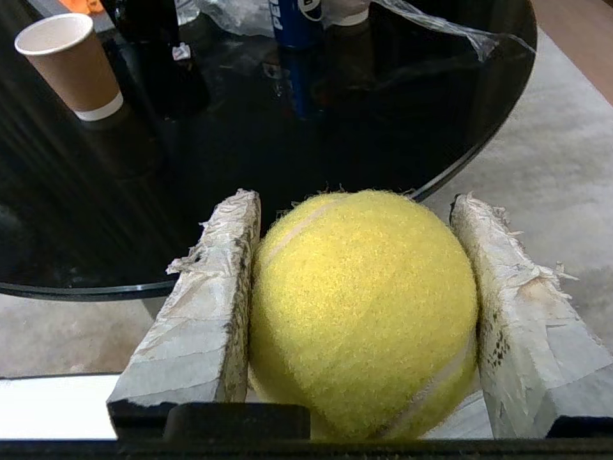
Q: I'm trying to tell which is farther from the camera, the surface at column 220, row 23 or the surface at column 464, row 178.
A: the surface at column 464, row 178
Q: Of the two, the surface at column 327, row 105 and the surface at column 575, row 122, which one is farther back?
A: the surface at column 575, row 122
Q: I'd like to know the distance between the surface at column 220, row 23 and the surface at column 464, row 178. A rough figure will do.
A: about 62 cm
